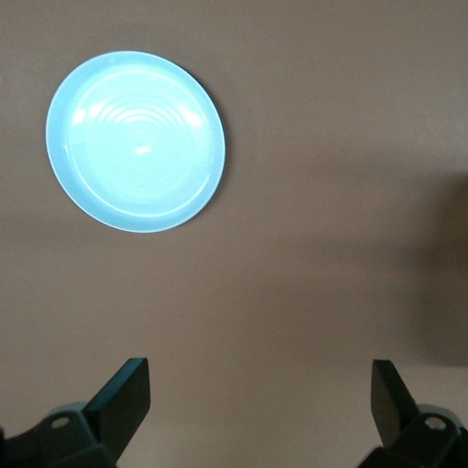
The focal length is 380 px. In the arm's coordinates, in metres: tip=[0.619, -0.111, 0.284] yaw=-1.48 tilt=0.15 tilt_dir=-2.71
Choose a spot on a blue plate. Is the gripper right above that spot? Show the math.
Blue plate: at (136, 141)
Going straight down, the gripper lands at: (262, 236)
Gap right in the image ≈ -0.133 m
Gap up in the image ≈ 0.110 m
Image right, in the arm's axes = (cos(yaw), sin(yaw)) = (cos(-1.48), sin(-1.48)) = (0.091, -0.996)
Image up, in the arm's axes = (-sin(yaw), cos(yaw)) = (0.996, 0.091)
Move = gap right * image right + gap up * image up = -0.133 * (0.091, -0.996) + 0.110 * (0.996, 0.091) = (0.097, 0.142) m
New position = tip + move = (0.619, -0.111) + (0.097, 0.142) = (0.716, 0.031) m
Length of the move = sqrt(0.097^2 + 0.142^2) = 0.172 m
Lined up (within 0.02 m)? 0.172 >= 0.02, so no
